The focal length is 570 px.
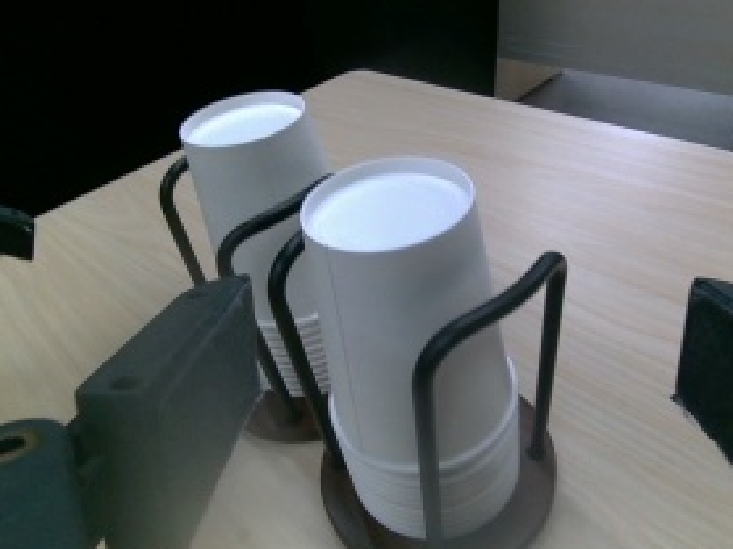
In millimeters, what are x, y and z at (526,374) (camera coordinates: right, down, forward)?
(87, 54, 302)

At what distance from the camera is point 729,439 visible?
0.259 feet

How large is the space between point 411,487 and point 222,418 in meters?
0.141

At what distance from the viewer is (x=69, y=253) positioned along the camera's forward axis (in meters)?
0.484

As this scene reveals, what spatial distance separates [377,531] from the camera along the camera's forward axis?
236 mm

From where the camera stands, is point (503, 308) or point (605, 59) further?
point (605, 59)

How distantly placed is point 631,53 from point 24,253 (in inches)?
64.34

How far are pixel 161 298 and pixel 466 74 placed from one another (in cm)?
114.2

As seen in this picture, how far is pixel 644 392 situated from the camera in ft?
0.913

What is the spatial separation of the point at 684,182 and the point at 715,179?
0.076ft

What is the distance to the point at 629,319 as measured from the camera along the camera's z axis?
31.8 cm

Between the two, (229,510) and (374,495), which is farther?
(229,510)

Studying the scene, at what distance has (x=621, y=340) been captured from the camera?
307 mm

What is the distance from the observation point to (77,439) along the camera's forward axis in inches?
2.65

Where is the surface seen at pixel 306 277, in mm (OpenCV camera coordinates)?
(-26, 1, 261)

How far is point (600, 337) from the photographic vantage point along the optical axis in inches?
12.28

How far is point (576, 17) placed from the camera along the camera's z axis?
1.576 metres

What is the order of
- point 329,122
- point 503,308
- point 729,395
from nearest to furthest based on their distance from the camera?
point 729,395 < point 503,308 < point 329,122

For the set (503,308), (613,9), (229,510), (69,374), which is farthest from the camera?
(613,9)

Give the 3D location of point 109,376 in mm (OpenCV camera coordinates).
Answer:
(-30, 12, 69)

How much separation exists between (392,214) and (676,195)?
322 mm

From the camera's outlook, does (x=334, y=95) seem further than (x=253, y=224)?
Yes

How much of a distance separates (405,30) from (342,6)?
0.593ft
